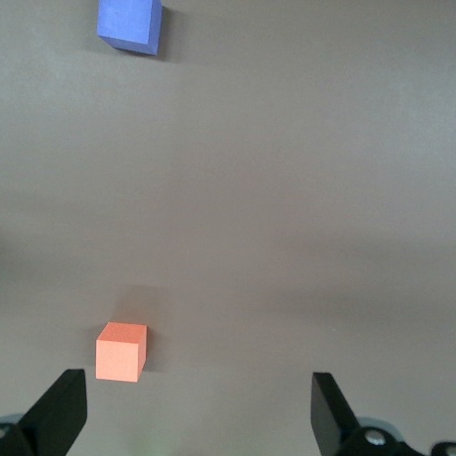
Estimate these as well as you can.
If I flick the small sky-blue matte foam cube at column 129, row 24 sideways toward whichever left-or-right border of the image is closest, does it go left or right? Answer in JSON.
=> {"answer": "left"}
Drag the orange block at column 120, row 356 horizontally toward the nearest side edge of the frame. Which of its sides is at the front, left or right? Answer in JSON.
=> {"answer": "left"}
